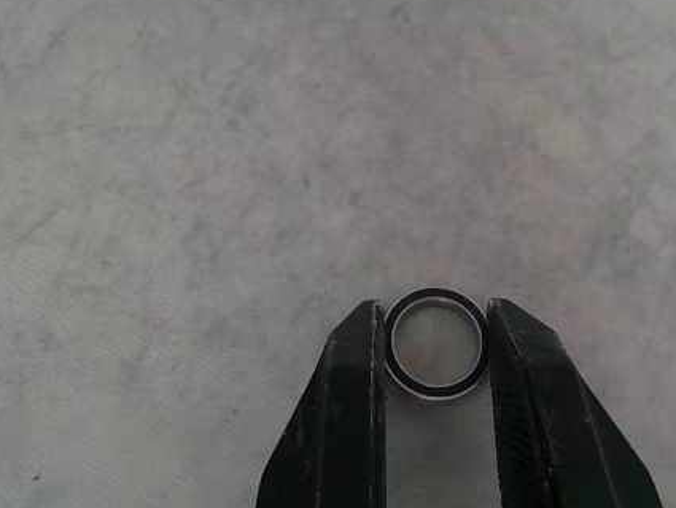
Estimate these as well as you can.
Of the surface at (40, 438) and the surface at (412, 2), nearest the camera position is the surface at (40, 438).
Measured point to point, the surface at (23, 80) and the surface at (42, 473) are 8 cm apart.
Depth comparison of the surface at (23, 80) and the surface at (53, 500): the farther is the surface at (23, 80).
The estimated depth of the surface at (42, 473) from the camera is 10 cm.
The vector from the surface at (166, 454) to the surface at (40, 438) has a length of 2 cm.
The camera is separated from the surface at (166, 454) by 10 cm.
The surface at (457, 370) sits 10 cm from the camera.
